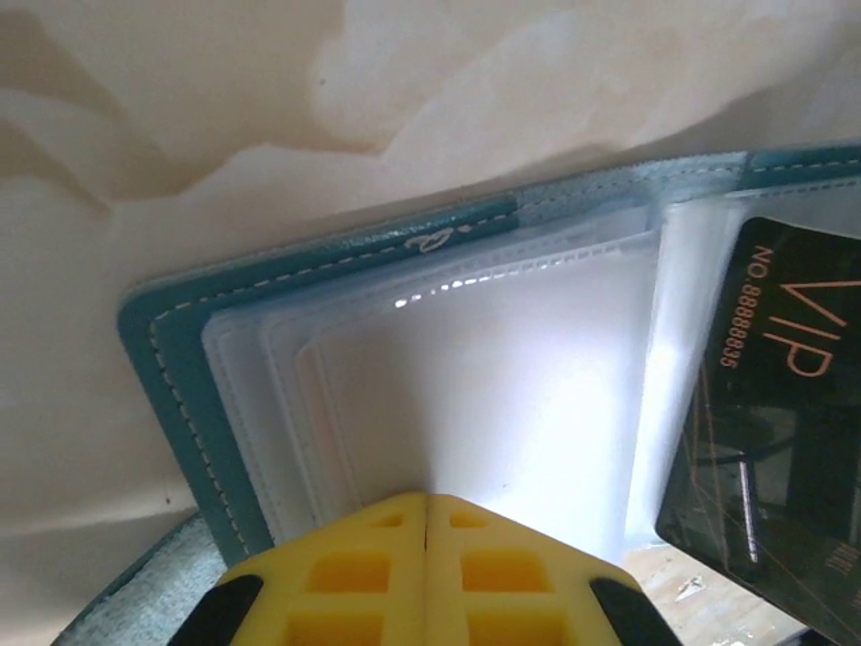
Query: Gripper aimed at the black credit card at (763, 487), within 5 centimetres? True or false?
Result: false
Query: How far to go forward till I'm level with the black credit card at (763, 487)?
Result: about 0.9 centimetres
